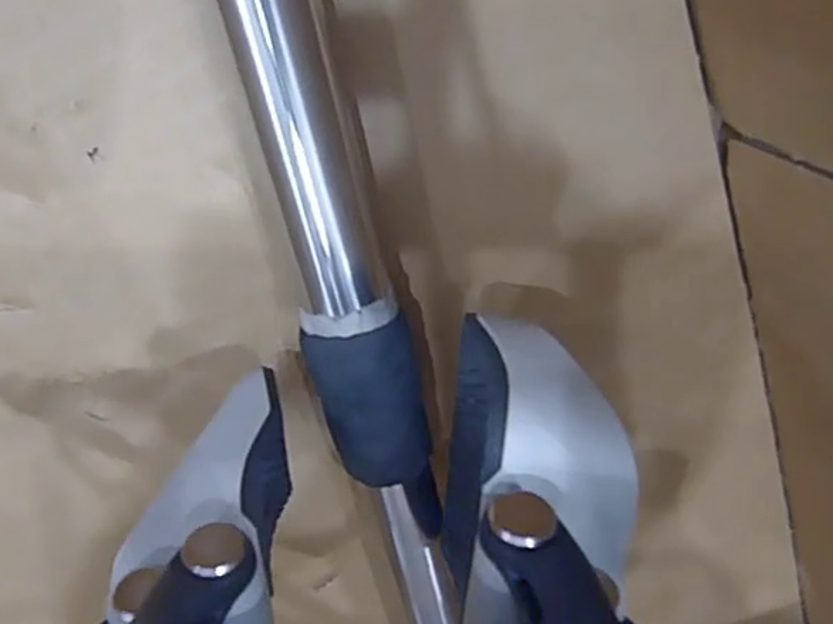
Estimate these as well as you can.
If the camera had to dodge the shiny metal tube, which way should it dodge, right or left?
right

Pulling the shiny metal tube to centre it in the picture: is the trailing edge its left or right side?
left

